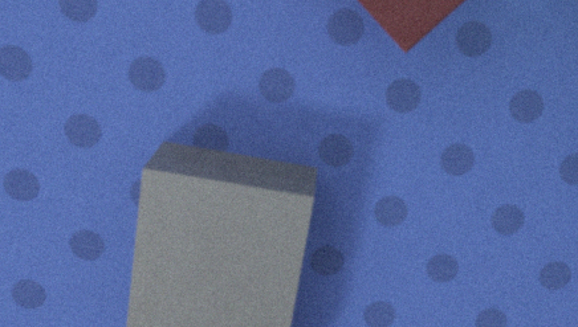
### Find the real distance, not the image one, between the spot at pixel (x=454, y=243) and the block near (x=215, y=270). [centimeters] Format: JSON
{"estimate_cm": 8.1}

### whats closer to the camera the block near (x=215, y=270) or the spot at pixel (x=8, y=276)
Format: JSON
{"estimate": "block near (x=215, y=270)"}

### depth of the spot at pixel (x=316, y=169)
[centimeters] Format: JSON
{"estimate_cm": 24.4}

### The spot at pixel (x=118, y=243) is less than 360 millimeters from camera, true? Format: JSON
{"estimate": true}

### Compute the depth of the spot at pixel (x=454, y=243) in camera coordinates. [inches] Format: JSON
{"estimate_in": 9.9}

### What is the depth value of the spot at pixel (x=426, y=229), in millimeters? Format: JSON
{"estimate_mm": 250}

